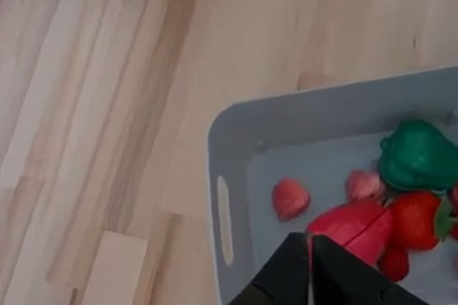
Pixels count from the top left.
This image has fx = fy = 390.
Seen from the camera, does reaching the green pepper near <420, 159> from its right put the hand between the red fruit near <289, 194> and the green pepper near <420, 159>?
no
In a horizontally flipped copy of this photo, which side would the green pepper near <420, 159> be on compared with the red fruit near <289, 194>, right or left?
left
